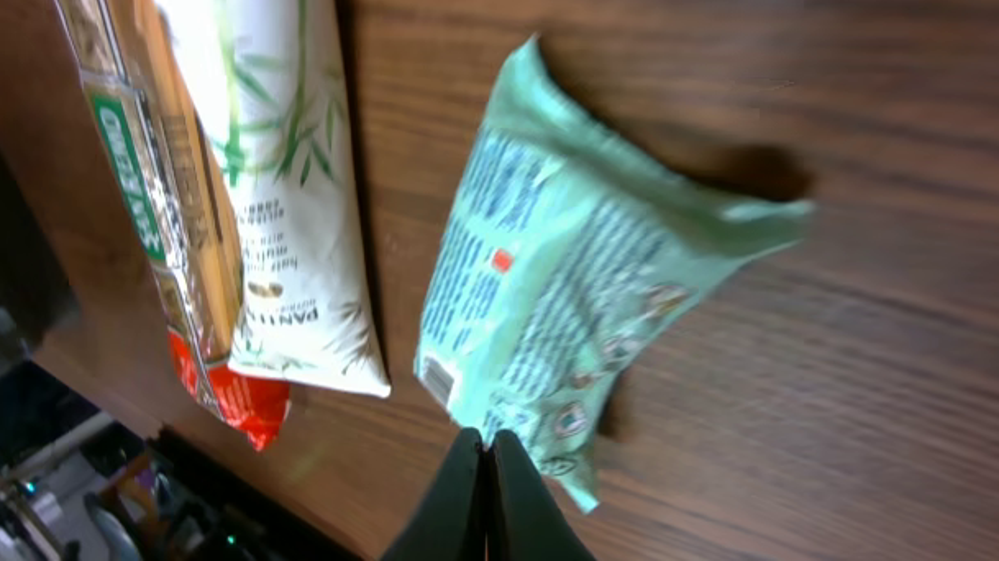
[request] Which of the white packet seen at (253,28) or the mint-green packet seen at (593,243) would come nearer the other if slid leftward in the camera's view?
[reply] the mint-green packet
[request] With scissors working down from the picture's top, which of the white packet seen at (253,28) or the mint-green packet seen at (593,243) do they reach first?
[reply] the white packet
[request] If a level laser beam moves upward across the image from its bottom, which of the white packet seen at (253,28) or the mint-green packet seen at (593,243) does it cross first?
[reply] the mint-green packet
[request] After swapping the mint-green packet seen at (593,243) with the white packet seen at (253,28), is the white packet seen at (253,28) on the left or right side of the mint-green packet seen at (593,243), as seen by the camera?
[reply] right
